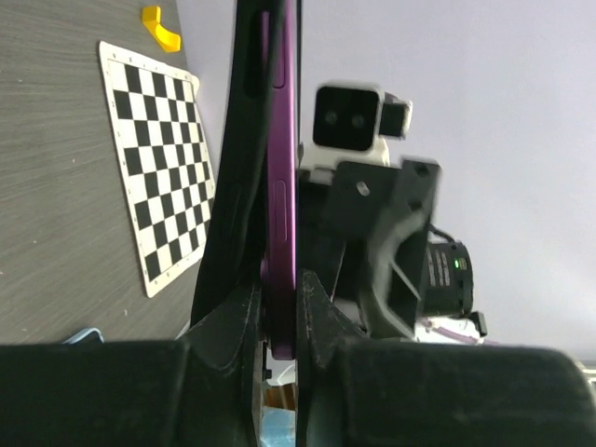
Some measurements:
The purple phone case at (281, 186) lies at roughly 11.5 cm from the camera.
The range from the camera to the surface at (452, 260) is 28.8 cm.
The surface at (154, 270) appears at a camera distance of 56.7 cm.
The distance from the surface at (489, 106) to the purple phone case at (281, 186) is 73.9 cm.
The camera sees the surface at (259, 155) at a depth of 11.4 cm.
